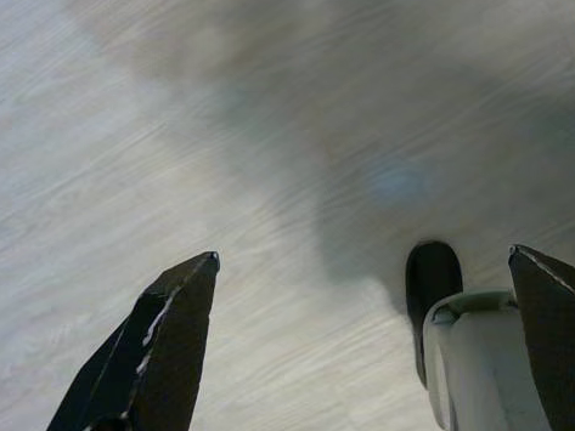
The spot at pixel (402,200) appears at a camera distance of 61.0 cm.
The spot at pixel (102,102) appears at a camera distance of 67.6 cm.
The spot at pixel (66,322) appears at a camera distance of 71.0 cm.
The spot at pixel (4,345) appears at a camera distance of 73.2 cm.
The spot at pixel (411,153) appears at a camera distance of 60.6 cm.
